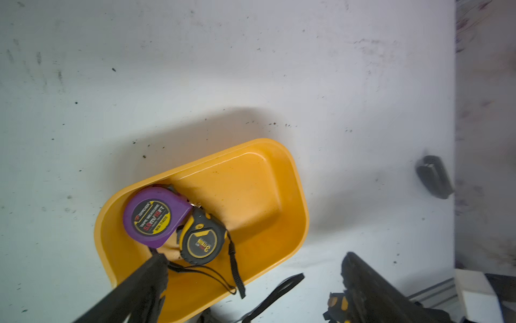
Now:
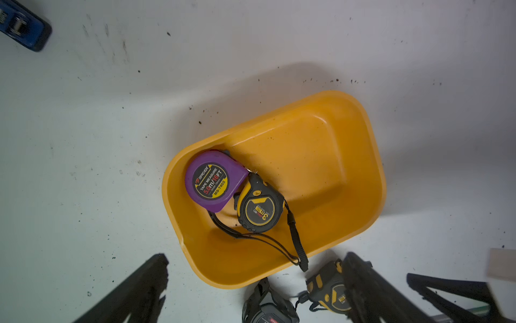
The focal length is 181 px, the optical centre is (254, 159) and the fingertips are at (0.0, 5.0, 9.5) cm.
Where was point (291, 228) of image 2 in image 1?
[231, 258]
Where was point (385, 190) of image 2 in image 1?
[308, 219]
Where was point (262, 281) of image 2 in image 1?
[205, 312]
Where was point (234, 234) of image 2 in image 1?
[175, 269]
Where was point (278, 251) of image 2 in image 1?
[217, 282]
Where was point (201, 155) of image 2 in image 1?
[142, 192]
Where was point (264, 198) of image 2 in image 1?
[206, 230]
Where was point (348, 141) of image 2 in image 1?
[281, 177]
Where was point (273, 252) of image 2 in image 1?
[214, 283]
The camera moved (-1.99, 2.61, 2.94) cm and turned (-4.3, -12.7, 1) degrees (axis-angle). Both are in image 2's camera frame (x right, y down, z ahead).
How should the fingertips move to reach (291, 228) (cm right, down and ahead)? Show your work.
Match in image 1: (231, 258)
Lens distortion: small
Corrected for the turn = (231, 258) rotated by (4.3, 12.7, -1) degrees = (273, 241)
Shift in x = 273 - 291 = -18 px
Pixels from centre = 273 - 254 = 19 px
Depth = (focal length * move right - pixels from centre * move ahead) / shift = (181 * (-1.99) - 19 * 2.94) / (-18) = (-360.19 - 55.86) / (-18) = -416.05 / (-18) = 23.1 cm
Right of the camera ≈ 4.7 cm
Down from the camera ≈ 8.2 cm
From the fingertips = (right, down, depth) - fingertips = (4.7, 8.2, 23.1) - (0.0, 5.0, 9.5) = (4.7, 3.2, 13.6) cm
Would closing now pinch that exact spot? no
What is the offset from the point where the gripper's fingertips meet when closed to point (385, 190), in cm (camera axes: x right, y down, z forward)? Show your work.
Match in image 1: (308, 219)
Lens distortion: small
Corrected for the turn = (308, 219) rotated by (4.3, 12.7, -1) degrees = (355, 208)
Shift in x = 355 - 385 = -30 px
Pixels from centre = 355 - 254 = 101 px
Depth = (focal length * move right - pixels from centre * move ahead) / shift = (181 * (-1.99) - 101 * 2.94) / (-30) = (-360.19 - 296.94) / (-30) = -657.13 / (-30) = 21.9 cm
Right of the camera ≈ 15.8 cm
Down from the camera ≈ 3.6 cm
From the fingertips = (right, down, depth) - fingertips = (15.8, 3.6, 21.9) - (0.0, 5.0, 9.5) = (15.8, -1.4, 12.4) cm
Would closing now pinch that exact spot? no
